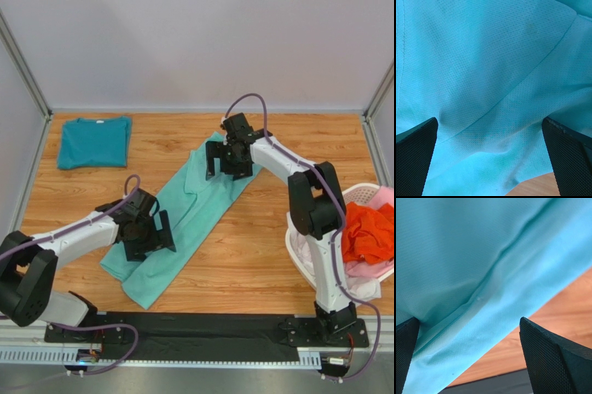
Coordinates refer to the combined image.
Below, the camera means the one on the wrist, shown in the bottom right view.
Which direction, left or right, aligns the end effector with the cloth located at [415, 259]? Left
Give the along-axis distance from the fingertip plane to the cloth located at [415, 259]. 1.3 cm
